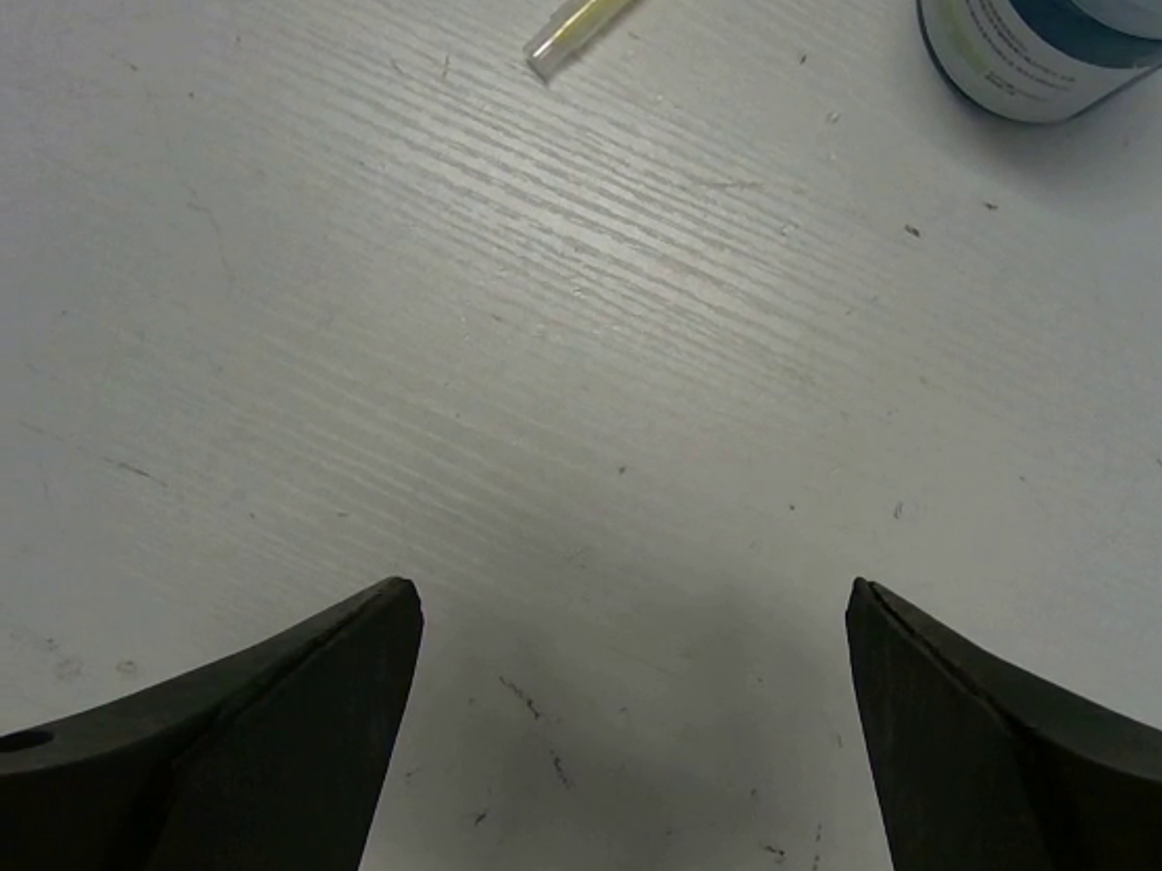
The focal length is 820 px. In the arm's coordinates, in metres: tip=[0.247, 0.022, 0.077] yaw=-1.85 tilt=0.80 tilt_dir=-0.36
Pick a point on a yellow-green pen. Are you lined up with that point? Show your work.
Yellow-green pen: at (552, 48)
Spot straight below the gripper: (623, 546)
Offset right in the picture ≈ -0.018 m
Offset up in the picture ≈ 0.125 m
Picture right, in the arm's axes = (cos(yaw), sin(yaw)) = (cos(-1.85), sin(-1.85)) = (-0.276, -0.961)
Picture up, in the arm's axes = (-sin(yaw), cos(yaw)) = (0.961, -0.276)
Move = offset right × picture right + offset up × picture up = -0.018 × (-0.276, -0.961) + 0.125 × (0.961, -0.276) = (0.125, -0.017) m
Goal = tip + move = (0.247, 0.022) + (0.125, -0.017) = (0.372, 0.005) m
Distance to move = √(0.125² + (-0.017)²) = 0.126 m
Lined up (within 0.02 m)? 0.126 ≥ 0.02, so no
